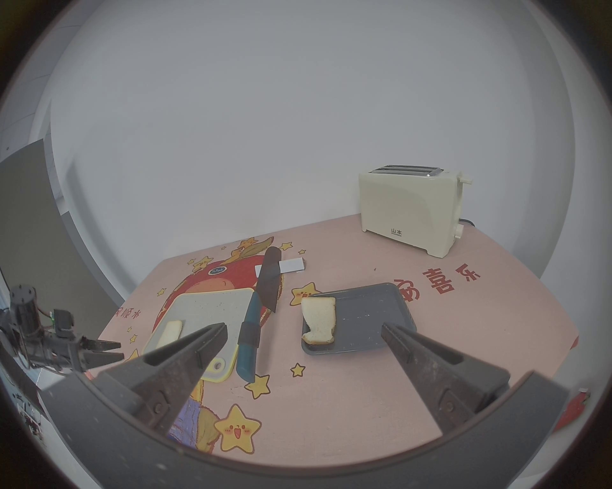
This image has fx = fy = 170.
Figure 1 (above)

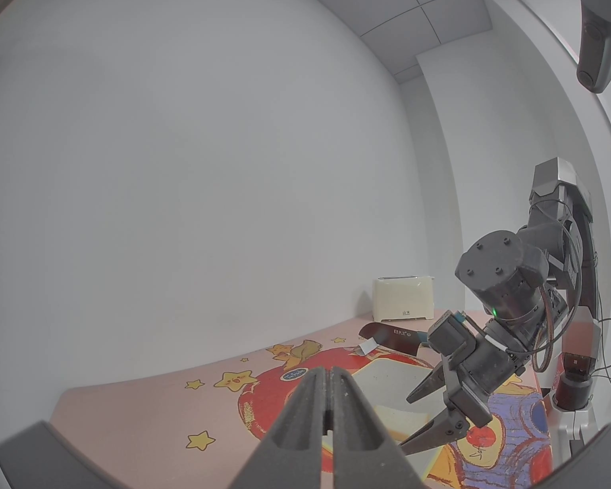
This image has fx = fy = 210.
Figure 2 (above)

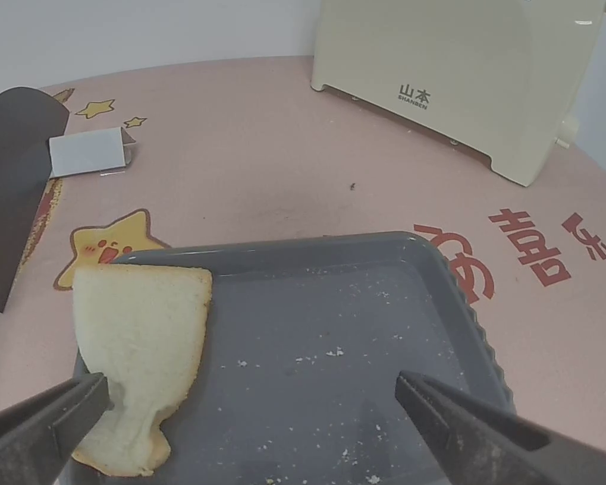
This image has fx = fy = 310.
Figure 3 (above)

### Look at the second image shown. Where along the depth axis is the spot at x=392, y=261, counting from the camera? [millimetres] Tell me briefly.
Depth: 1051 millimetres.

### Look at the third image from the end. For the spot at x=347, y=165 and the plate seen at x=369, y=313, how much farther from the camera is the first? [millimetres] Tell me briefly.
It's 232 millimetres farther away.

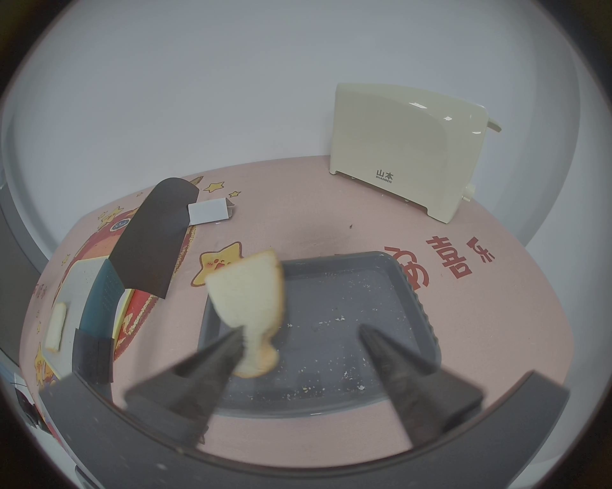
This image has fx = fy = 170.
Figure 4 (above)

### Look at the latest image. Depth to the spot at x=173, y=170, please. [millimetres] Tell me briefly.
Roughly 329 millimetres.

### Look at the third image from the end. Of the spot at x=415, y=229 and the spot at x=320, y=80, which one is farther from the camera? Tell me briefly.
It would be the spot at x=415, y=229.

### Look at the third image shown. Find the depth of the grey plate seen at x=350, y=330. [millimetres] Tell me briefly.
I'd say 128 millimetres.

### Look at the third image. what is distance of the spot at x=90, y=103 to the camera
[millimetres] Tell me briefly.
262 millimetres, roughly.

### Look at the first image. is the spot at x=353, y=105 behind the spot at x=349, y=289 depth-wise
Yes

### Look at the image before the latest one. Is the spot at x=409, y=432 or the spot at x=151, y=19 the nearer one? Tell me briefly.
Going with the spot at x=409, y=432.

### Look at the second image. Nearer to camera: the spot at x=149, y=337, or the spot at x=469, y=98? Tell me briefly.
the spot at x=149, y=337

